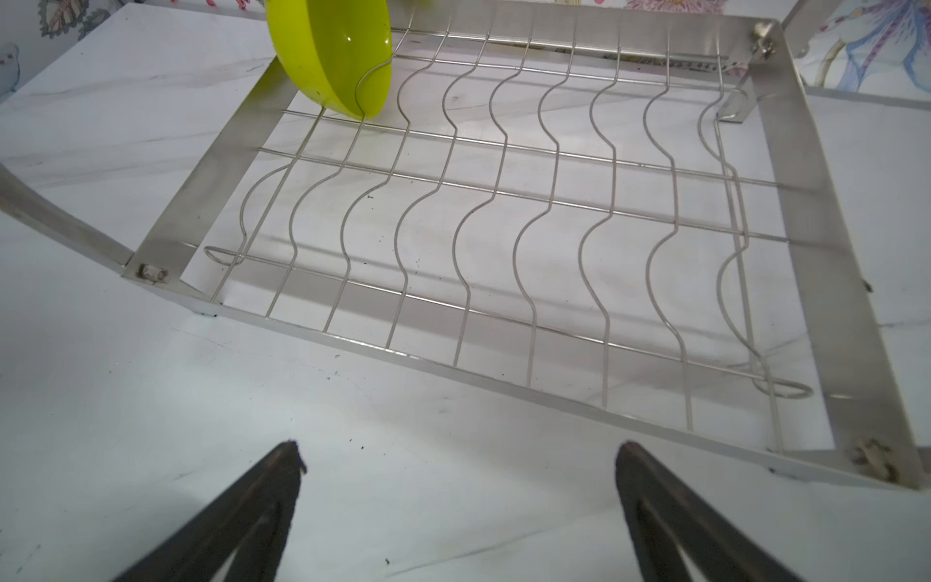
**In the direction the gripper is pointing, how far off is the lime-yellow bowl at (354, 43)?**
25.8 centimetres.

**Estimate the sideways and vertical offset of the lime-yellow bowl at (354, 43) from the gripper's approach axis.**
7.7 centimetres to the left; 12.7 centimetres up.

